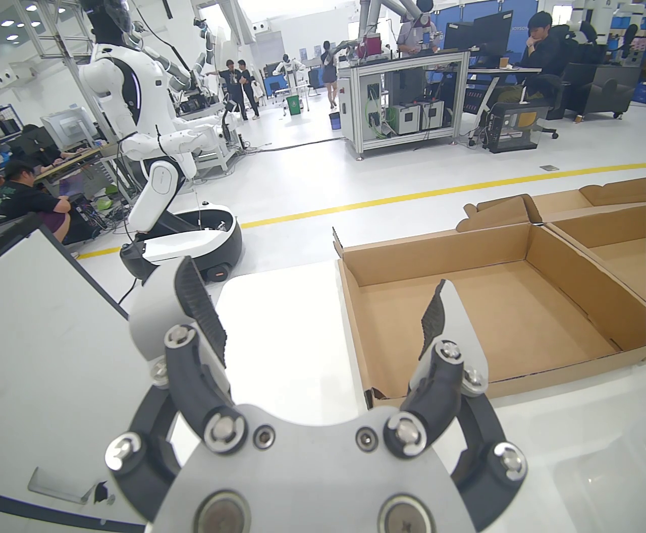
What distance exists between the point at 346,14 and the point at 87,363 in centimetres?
632.1

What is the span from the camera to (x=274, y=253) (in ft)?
5.805

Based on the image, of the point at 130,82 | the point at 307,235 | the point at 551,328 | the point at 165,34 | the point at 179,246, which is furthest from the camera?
the point at 165,34

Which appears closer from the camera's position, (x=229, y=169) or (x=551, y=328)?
(x=551, y=328)

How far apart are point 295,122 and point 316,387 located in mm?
5412

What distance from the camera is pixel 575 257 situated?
30.1cm

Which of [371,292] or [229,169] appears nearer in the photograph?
[371,292]

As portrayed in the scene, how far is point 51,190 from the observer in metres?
2.441

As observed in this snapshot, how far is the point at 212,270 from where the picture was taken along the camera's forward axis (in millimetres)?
1546

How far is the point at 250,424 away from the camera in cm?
6.3

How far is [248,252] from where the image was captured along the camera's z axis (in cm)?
182.6

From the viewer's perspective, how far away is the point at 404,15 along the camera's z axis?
251.4 cm

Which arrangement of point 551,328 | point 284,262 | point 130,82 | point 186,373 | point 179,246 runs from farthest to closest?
point 284,262 → point 179,246 → point 130,82 → point 551,328 → point 186,373

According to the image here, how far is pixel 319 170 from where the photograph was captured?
276.9 cm

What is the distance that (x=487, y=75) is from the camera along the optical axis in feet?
7.608

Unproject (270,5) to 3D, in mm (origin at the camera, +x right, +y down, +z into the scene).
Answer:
(-854, -5121, 4318)

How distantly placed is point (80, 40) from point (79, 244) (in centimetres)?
286.2

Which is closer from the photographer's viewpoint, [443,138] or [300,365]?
[300,365]

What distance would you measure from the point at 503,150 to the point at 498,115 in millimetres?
350

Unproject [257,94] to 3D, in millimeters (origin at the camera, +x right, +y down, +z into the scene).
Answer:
(-1334, -4095, 5490)

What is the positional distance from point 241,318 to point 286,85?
6.729m

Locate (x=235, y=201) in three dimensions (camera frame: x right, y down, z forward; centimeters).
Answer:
(-84.6, -72.9, 256.4)

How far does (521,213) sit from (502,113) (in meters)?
2.806
